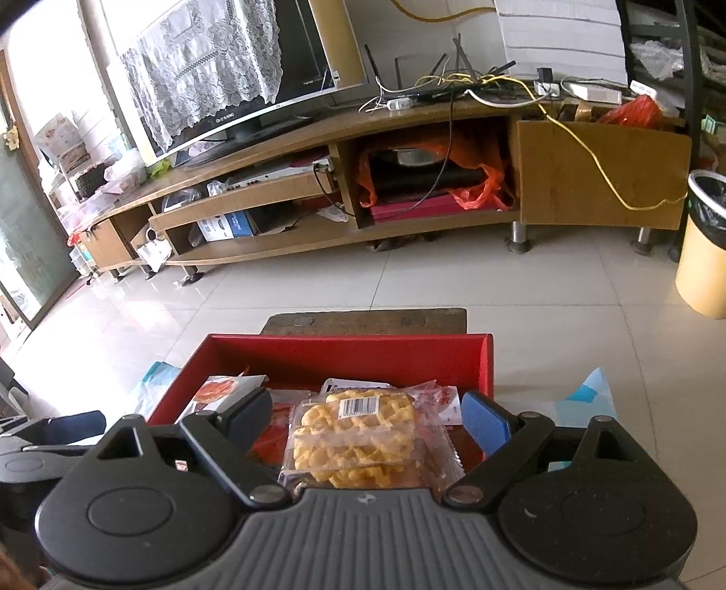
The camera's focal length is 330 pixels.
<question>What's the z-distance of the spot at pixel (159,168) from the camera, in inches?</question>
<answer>Somewhere near 49.5 inches.</answer>
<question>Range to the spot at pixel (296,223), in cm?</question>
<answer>95.9 centimetres or so.</answer>
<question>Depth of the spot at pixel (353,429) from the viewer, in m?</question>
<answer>Roughly 0.200 metres from the viewpoint.</answer>
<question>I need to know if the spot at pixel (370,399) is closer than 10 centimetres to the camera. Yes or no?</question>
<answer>No.</answer>
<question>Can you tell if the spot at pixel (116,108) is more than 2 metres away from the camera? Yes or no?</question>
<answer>No.</answer>
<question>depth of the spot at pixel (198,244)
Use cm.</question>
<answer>I'd say 107.6 centimetres.</answer>
